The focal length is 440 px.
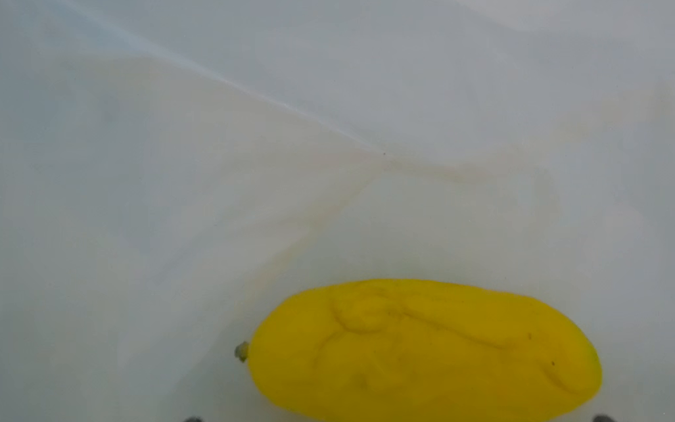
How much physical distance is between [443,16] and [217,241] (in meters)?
0.153

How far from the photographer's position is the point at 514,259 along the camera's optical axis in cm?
17.9

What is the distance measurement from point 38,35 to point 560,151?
26.6cm

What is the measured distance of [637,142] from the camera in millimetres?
190

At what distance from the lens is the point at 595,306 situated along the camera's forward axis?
0.174 metres

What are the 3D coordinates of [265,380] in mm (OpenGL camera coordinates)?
(-21, -50, -147)

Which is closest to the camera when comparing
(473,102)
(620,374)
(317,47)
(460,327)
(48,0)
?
(460,327)

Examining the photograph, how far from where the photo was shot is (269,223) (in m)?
0.197

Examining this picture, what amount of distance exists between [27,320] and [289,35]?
0.549ft

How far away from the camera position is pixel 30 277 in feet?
0.693

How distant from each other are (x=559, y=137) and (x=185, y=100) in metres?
0.178

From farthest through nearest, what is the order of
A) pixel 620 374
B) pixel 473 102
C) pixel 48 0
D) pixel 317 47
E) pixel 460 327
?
pixel 48 0
pixel 317 47
pixel 473 102
pixel 620 374
pixel 460 327

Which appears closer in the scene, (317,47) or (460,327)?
(460,327)

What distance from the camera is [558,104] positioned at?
198mm

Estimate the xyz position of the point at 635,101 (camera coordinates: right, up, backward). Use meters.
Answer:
(0.146, 0.050, -0.195)

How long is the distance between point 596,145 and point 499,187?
5.2 centimetres

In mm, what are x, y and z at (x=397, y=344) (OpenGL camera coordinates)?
(20, -39, -139)

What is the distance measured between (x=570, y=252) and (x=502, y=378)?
2.92 inches

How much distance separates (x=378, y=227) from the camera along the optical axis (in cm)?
18.9

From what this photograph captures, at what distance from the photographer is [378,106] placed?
20.8 centimetres

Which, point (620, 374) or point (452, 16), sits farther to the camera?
point (452, 16)

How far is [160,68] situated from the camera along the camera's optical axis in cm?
22.7

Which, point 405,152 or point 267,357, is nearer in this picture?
point 267,357
